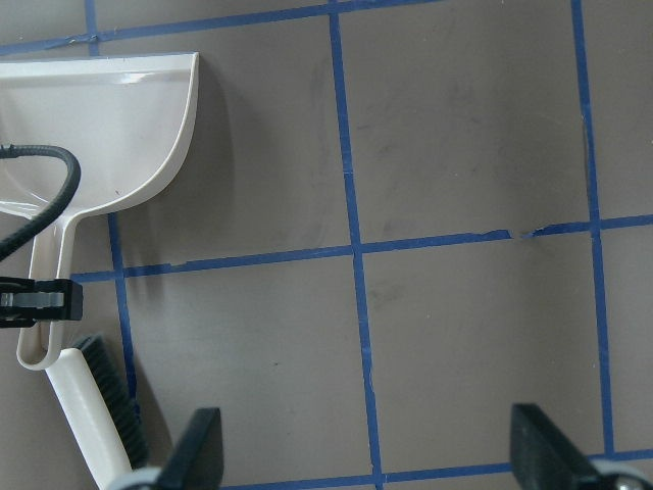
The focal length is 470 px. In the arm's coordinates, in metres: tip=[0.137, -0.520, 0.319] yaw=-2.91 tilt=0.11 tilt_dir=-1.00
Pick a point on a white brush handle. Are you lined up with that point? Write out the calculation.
White brush handle: pixel (71, 378)
Going straight down, the gripper lands at: (353, 304)
Offset right in the picture: about -0.260 m
Offset up in the picture: about -0.056 m
Picture right, in the arm's axes = (cos(yaw), sin(yaw)) = (cos(-2.91), sin(-2.91)) = (-0.973, -0.230)
Picture up, in the arm's axes = (-sin(yaw), cos(yaw)) = (0.230, -0.973)
Move = offset right * picture right + offset up * picture up = -0.260 * (-0.973, -0.230) + (-0.056) * (0.230, -0.973) = (0.240, 0.114) m
New position = tip + move = (0.137, -0.520) + (0.240, 0.114) = (0.377, -0.406) m
Distance to move = sqrt(0.240^2 + 0.114^2) = 0.266 m
Lined up (within 0.02 m)? 0.266 >= 0.02, so no
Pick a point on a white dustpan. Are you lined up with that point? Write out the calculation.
White dustpan: pixel (120, 112)
Going straight down, the gripper lands at: (353, 304)
Offset right in the picture: about -0.227 m
Offset up in the picture: about 0.196 m
Picture right, in the arm's axes = (cos(yaw), sin(yaw)) = (cos(-2.91), sin(-2.91)) = (-0.973, -0.230)
Picture up, in the arm's axes = (-sin(yaw), cos(yaw)) = (0.230, -0.973)
Move = offset right * picture right + offset up * picture up = -0.227 * (-0.973, -0.230) + 0.196 * (0.230, -0.973) = (0.266, -0.138) m
New position = tip + move = (0.137, -0.520) + (0.266, -0.138) = (0.403, -0.658) m
Distance to move = sqrt(0.266^2 + (-0.138)^2) = 0.300 m
Lined up (within 0.02 m)? 0.300 >= 0.02, so no
